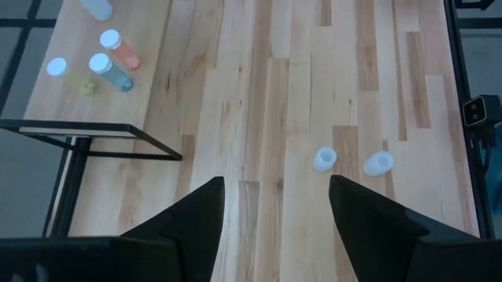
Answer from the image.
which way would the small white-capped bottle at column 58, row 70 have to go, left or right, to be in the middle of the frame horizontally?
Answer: right
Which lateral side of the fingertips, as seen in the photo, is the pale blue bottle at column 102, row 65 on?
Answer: left
